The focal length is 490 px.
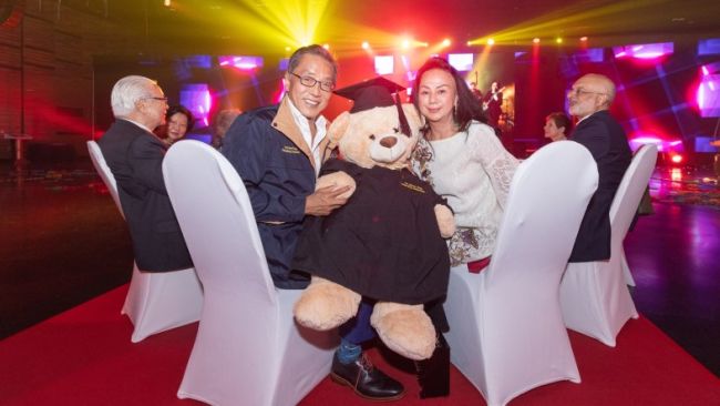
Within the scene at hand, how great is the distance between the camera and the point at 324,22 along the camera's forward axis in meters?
11.9

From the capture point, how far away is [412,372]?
7.29 feet

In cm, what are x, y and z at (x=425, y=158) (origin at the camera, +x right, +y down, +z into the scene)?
(30, -20, 222)

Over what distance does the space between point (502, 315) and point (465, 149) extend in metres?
0.71

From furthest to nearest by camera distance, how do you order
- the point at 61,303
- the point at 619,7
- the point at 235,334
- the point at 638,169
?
the point at 619,7 > the point at 61,303 > the point at 638,169 > the point at 235,334

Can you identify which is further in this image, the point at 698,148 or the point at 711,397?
the point at 698,148

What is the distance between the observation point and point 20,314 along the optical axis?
298 centimetres

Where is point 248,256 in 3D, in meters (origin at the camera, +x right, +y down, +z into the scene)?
(-0.39, 0.19, 1.72)

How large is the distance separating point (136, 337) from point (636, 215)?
3.20 metres

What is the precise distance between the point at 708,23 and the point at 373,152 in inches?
588

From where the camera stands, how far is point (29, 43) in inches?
501

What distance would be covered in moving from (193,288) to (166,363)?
1.93ft

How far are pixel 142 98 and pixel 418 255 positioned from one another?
1933 millimetres

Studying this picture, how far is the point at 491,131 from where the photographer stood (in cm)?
217

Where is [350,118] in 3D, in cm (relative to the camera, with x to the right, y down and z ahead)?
(-4, -34, 200)

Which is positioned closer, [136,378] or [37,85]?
[136,378]

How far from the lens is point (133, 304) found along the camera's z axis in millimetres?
2832

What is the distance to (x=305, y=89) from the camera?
202 centimetres

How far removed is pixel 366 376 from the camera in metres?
2.02

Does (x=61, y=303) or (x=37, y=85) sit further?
(x=37, y=85)

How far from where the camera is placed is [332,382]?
7.02ft

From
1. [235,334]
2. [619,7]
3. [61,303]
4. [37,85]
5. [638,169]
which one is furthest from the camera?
[37,85]

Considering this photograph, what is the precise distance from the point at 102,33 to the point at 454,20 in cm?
1044
